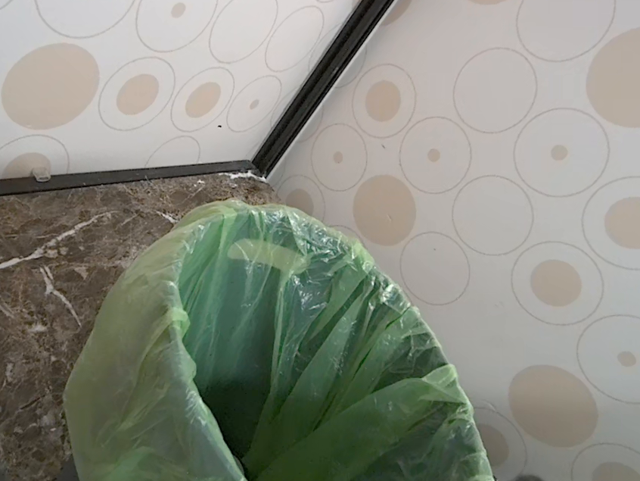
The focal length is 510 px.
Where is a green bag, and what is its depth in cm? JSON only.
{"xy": [281, 455], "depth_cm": 38.8}
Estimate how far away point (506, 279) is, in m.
0.702
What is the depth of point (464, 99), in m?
0.710
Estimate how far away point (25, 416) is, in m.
0.402
